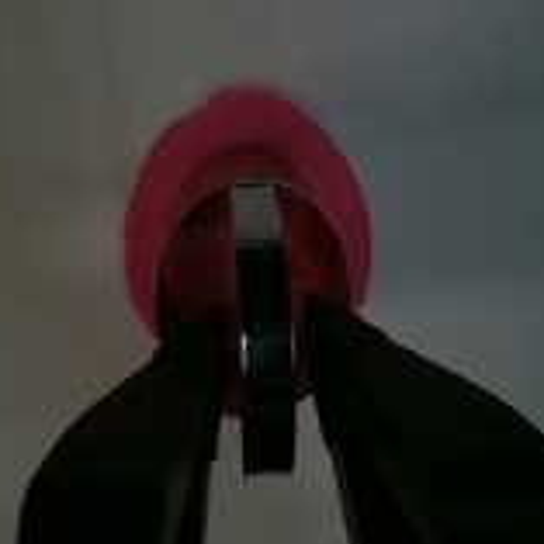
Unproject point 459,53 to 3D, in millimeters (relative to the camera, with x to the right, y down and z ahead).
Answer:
(62, -55, 185)

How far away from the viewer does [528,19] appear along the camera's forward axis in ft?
0.605

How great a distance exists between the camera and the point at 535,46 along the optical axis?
187 millimetres

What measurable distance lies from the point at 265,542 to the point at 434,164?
5.30 inches

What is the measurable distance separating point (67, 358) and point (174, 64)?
8.9cm

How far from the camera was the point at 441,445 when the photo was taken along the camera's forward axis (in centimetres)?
7.9

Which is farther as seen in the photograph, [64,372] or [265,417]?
[64,372]

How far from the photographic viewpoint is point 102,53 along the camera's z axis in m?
0.168

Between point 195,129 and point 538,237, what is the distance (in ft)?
0.428

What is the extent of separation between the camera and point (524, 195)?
20.3 cm

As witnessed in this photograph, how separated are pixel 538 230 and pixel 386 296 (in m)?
0.059

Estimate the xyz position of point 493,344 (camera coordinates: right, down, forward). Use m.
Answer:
(0.087, 0.021, 0.219)

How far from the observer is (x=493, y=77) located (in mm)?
189

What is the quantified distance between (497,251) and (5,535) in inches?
8.30

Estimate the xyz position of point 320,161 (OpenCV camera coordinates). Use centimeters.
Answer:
(1.6, -2.8, 18.2)

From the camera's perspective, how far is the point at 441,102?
18.8 cm

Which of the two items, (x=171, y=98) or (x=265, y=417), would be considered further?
(x=171, y=98)

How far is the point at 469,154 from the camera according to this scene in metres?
0.195

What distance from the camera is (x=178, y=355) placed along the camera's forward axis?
0.110m

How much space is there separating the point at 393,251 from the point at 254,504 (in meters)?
0.096

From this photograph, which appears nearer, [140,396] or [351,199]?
[140,396]
